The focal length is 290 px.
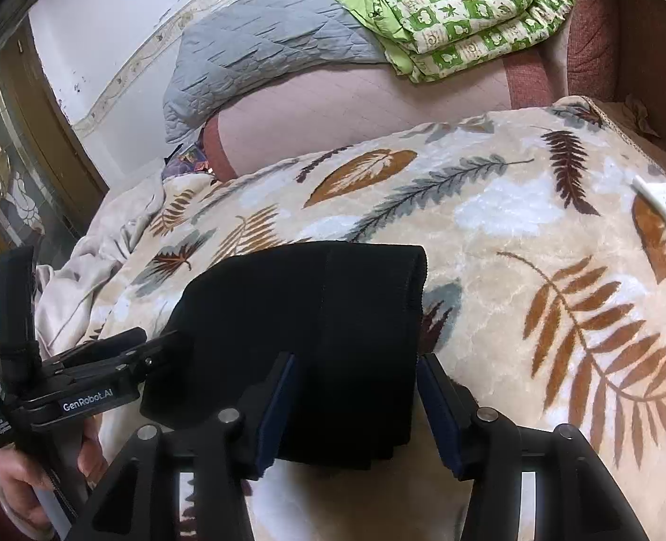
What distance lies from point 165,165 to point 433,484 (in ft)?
3.26

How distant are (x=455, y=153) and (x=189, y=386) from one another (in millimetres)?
376

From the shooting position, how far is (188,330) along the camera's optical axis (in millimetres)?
201

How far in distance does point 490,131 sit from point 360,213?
0.818 feet

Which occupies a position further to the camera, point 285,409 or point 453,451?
point 285,409

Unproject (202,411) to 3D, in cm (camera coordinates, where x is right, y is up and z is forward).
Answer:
(-8.5, -8.8, 15.6)

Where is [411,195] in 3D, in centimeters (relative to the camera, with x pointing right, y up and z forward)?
(8.4, 8.2, 30.1)

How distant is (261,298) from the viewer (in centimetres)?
18.5

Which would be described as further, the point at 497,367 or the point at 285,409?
the point at 497,367

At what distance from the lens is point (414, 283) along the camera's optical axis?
148mm

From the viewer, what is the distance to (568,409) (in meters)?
0.11

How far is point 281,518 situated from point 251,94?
0.70m

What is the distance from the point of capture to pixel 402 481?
0.405 feet

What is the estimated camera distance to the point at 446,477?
4.53 inches

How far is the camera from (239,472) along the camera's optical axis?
2.45 inches

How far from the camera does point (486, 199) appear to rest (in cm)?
24.3

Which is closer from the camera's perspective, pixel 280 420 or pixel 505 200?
pixel 280 420

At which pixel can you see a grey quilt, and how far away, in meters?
[263,45], 0.439 meters
